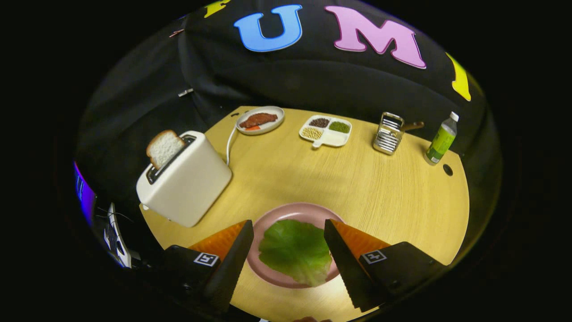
Give the pixel coordinates of a pink plate. If something is missing from the image, reply "can't see it".
Answer:
298,211
Give the pixel coordinates of a white toaster. If something is missing from the image, reply "can't see it".
Answer:
185,179
Can you see a green lettuce leaf? Reply YES or NO.
Answer:
YES
Give the pixel coordinates of a metal rack. If something is missing from the image, reply "can't see it".
Answer:
388,133
